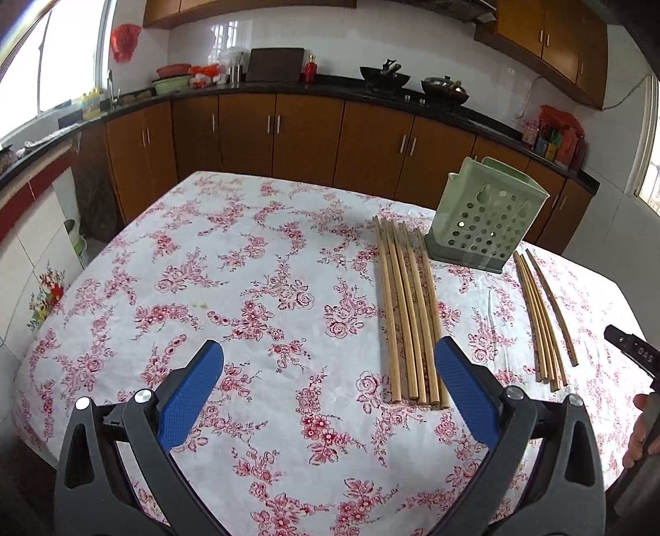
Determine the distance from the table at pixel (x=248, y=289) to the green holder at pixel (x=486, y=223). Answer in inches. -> 11.4 in
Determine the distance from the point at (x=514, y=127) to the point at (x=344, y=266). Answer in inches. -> 85.4 in
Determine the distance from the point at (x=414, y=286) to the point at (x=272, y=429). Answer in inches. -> 8.1 in
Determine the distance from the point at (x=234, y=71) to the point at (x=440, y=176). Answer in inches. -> 65.5 in
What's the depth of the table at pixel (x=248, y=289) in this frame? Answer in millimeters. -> 239 mm
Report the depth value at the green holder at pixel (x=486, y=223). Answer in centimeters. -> 27.3 cm
